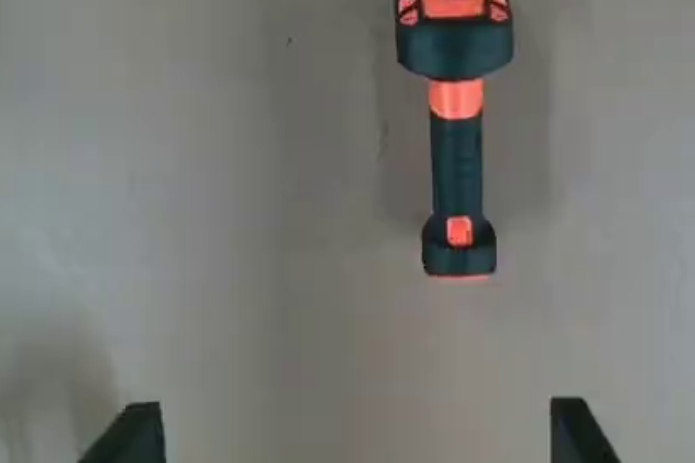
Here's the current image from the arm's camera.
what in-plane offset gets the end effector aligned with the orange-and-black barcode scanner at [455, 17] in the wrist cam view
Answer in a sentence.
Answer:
I'd say 1.5 inches right and 4.6 inches up.
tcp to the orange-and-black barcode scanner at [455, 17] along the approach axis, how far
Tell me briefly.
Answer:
Around 8.9 inches to go.
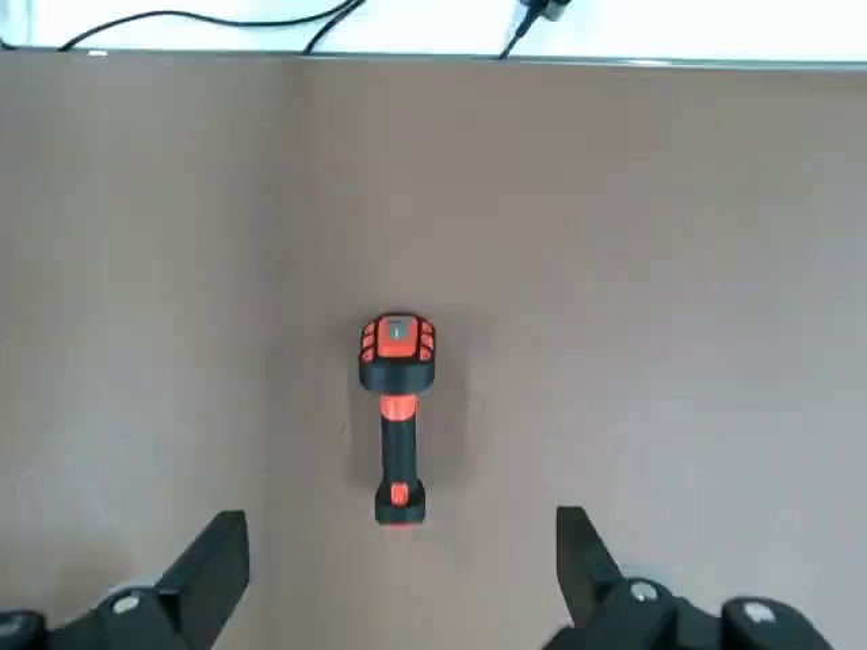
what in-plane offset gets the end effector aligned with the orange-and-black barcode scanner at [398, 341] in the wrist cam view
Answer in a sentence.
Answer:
I'd say 1.0 inches left and 0.2 inches up.
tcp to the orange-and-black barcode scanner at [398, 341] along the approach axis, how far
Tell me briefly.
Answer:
Around 12.5 inches to go.
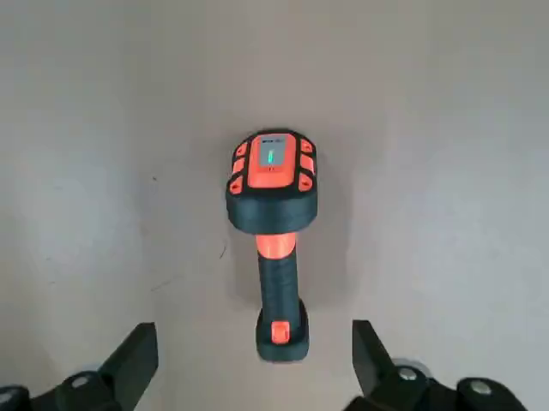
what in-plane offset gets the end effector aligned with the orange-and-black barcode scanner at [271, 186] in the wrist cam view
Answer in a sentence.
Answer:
I'd say 0.2 inches right and 2.3 inches up.
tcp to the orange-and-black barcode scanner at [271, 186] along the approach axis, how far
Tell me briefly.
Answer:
Around 3.4 inches to go.
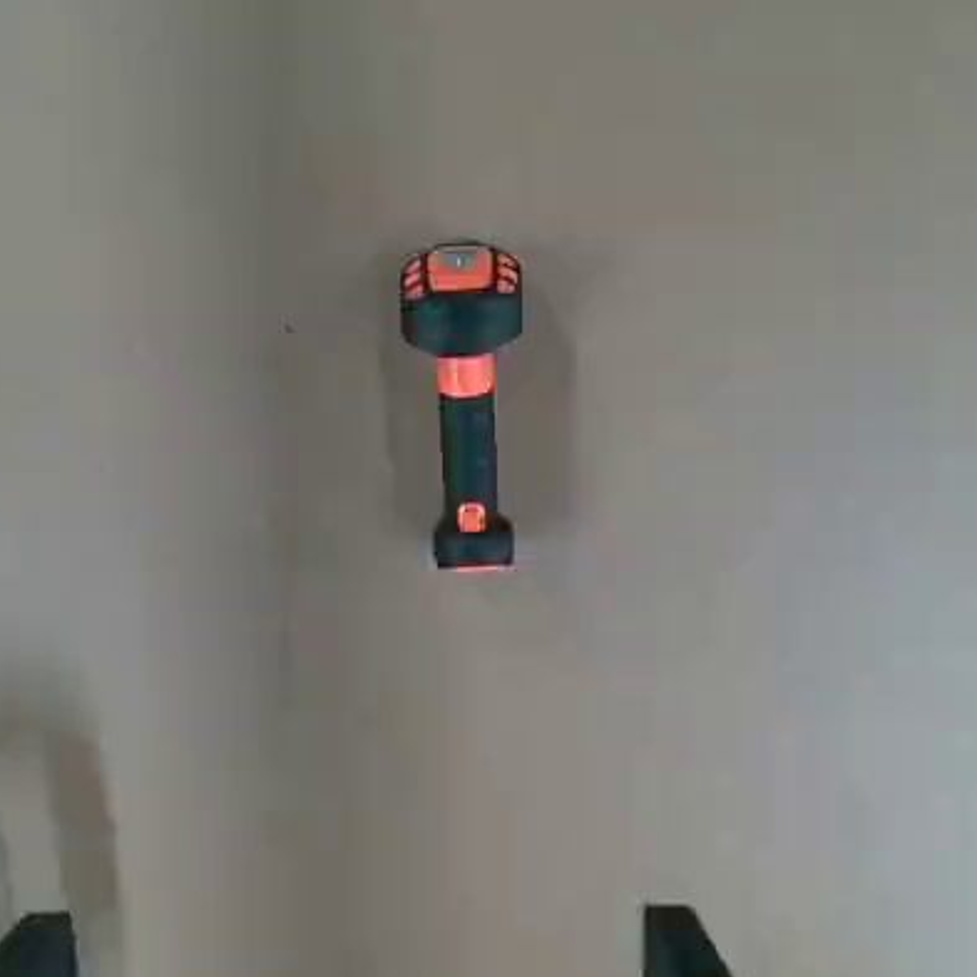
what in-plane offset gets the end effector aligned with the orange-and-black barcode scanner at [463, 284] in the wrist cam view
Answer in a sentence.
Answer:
I'd say 1.2 inches right and 6.7 inches up.
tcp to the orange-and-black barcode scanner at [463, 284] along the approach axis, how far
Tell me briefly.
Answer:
Around 15.6 inches to go.
